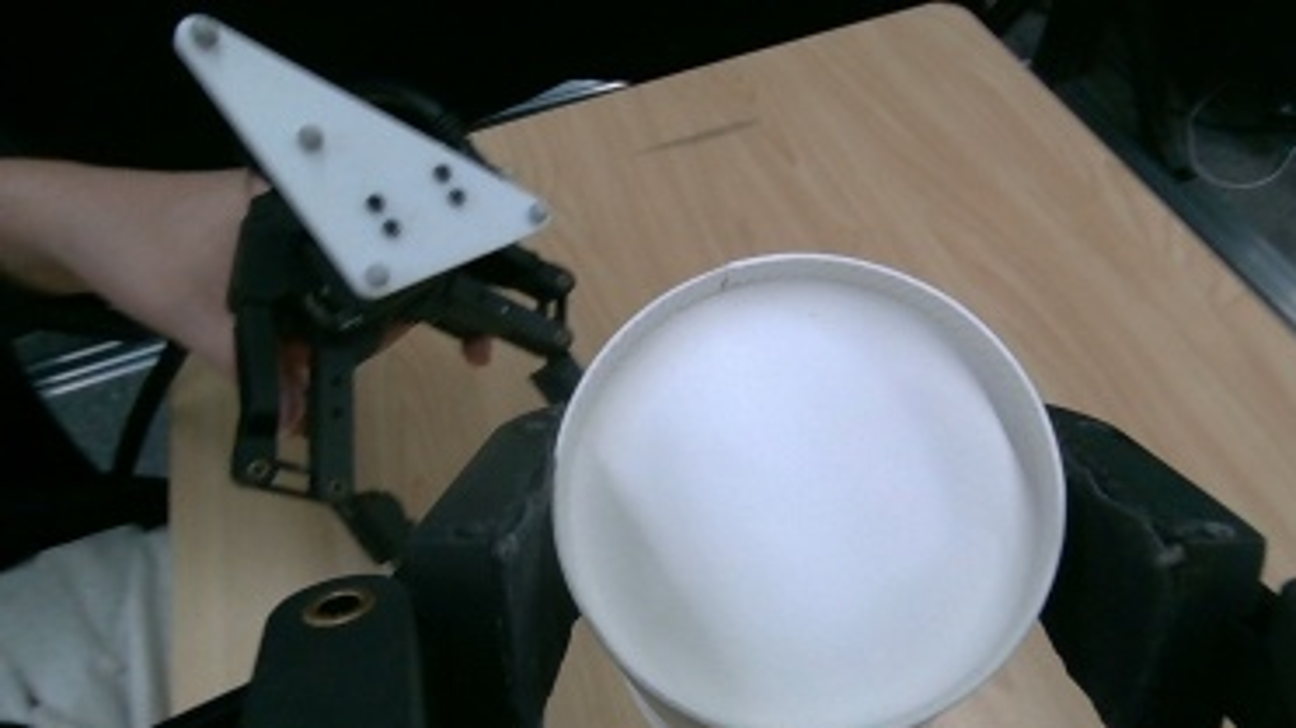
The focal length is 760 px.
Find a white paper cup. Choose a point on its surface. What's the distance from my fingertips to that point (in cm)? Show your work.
Where the fingertips would meet: pixel (795, 475), depth ≈ 11.2 cm
White paper cup: pixel (813, 510), depth ≈ 8.2 cm
Forward = object depth - fingertip depth = 8.2 - 11.2 = -3.0 cm
Right of the fingertips ≈ 0.0 cm
Down from the fingertips ≈ 0.2 cm
Total distance = √(forward² + right² + down²) = √((-3.0)² + 0.0² + 0.2²) = 3.0 cm
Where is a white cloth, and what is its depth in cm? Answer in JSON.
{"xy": [85, 597], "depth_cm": 37.4}
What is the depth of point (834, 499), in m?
0.083
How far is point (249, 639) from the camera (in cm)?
35.2
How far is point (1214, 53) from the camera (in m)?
1.433
